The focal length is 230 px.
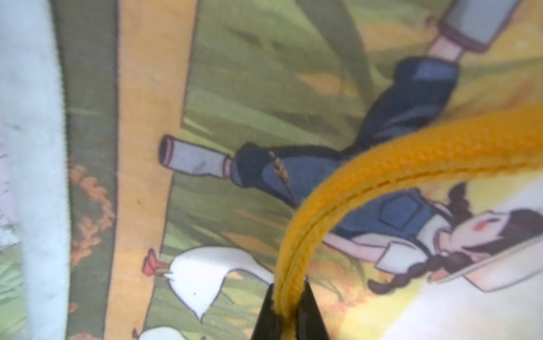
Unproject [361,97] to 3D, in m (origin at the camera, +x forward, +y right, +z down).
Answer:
(0.061, 0.024, -0.018)

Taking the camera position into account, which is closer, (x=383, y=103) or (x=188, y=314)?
(x=383, y=103)

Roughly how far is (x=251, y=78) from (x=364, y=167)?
0.039 m

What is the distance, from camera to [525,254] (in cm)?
7.7

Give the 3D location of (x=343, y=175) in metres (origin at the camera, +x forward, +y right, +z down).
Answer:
(0.069, 0.022, 0.001)

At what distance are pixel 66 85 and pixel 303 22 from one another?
0.067 meters

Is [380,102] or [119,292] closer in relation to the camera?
[380,102]

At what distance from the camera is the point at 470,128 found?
2.25 inches

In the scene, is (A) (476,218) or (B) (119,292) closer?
(A) (476,218)

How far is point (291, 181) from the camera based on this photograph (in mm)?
77

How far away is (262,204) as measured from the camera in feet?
0.274

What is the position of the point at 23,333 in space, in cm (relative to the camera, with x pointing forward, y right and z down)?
(16.4, -15.9, 9.8)

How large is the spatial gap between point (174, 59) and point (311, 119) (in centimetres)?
4.0

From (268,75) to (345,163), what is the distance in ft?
0.110

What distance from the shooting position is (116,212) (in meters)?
0.092

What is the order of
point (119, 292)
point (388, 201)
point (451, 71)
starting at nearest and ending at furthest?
point (451, 71) < point (388, 201) < point (119, 292)

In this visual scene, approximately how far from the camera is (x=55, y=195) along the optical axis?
8.5 cm

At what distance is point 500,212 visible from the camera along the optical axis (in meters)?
0.071

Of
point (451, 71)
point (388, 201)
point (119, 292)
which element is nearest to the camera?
point (451, 71)

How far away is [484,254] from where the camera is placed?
8.0 centimetres

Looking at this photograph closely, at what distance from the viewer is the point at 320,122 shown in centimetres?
6.7

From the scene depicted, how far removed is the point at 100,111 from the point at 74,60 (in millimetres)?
13

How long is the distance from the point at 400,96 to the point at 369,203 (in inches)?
1.30
